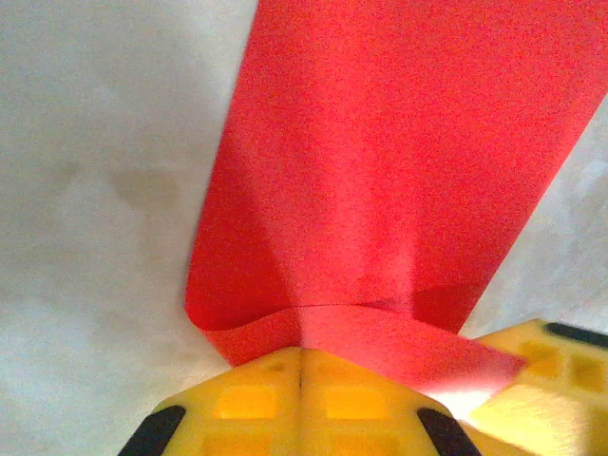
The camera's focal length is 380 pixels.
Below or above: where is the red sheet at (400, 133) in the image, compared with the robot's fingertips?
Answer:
above
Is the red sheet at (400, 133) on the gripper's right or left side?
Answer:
right
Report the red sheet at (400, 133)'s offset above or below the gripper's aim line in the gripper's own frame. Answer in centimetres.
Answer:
up by 5.6 centimetres
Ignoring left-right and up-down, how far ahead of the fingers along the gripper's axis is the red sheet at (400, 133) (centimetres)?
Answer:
approximately 1.1 centimetres
